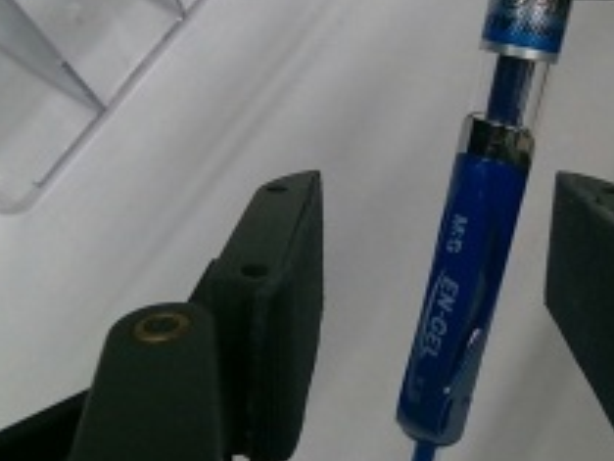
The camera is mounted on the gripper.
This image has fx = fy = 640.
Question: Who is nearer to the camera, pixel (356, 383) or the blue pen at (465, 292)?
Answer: blue pen at (465, 292)

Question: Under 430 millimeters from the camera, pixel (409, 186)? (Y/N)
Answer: Y

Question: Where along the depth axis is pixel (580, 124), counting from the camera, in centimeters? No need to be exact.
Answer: 20

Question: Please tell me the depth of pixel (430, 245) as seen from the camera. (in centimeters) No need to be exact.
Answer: 20

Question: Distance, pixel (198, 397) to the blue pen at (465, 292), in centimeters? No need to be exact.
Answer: 5

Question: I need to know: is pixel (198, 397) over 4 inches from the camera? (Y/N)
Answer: N

